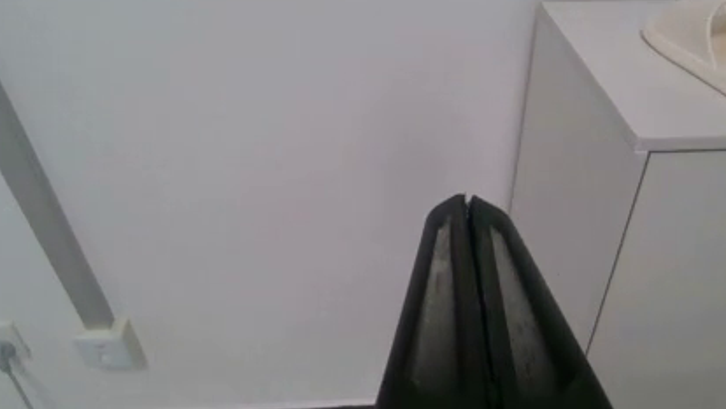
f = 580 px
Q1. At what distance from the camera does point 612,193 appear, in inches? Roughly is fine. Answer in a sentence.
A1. In this image, the depth of point 612,193 is roughly 14 in.

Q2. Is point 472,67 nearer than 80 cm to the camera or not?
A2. yes

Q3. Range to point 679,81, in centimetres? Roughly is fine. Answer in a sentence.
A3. In camera coordinates, point 679,81 has a depth of 36 cm.

